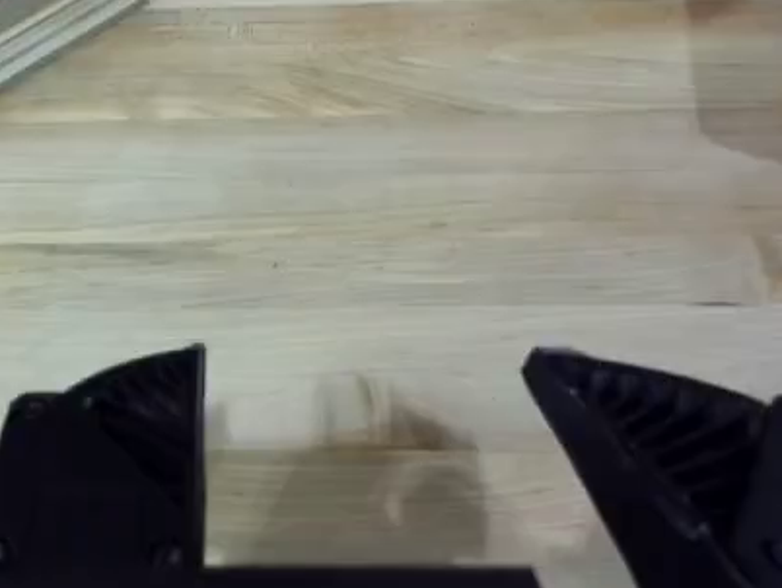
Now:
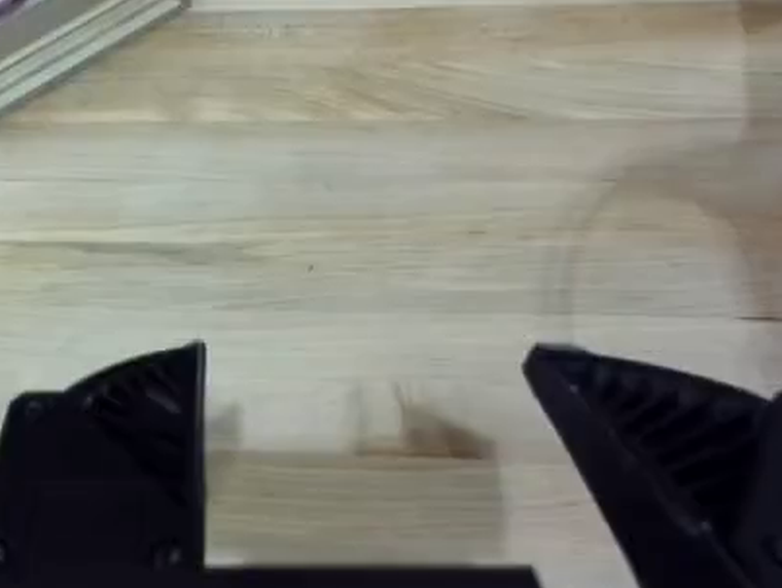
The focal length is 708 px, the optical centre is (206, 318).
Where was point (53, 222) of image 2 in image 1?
[14, 225]
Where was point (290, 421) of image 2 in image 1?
[259, 419]
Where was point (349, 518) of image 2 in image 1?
[320, 514]
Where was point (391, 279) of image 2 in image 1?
[356, 274]
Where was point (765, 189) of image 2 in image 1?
[713, 178]
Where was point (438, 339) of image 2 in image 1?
[403, 333]
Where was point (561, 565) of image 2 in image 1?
[528, 552]
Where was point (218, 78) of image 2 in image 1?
[178, 76]
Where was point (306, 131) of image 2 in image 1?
[267, 128]
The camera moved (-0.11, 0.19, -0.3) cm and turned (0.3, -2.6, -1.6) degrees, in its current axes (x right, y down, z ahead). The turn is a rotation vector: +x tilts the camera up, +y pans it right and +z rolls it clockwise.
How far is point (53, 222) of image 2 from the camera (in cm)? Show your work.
Match in image 1: (14, 225)
Lens distortion: small
Corrected for the turn = (14, 225) rotated by (-0.3, 2.6, 1.6) degrees = (51, 225)
Parallax in y = 225 - 222 = 3 px, too small to triangulate
Depth by eye ≈ 49.7 cm
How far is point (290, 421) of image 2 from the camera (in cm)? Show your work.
Match in image 1: (259, 419)
Lens distortion: small
Corrected for the turn = (259, 419) rotated by (-0.3, 2.6, 1.6) degrees = (289, 425)
Parallax in y = 425 - 421 = 4 px, too small to triangulate
Depth by eye ≈ 44.2 cm
